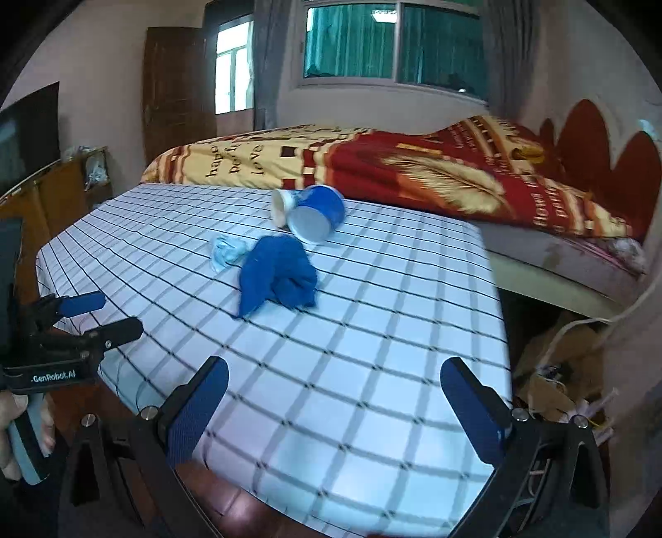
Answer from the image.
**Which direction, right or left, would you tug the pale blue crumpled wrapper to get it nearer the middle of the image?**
right

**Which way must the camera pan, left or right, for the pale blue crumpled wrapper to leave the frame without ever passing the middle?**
right

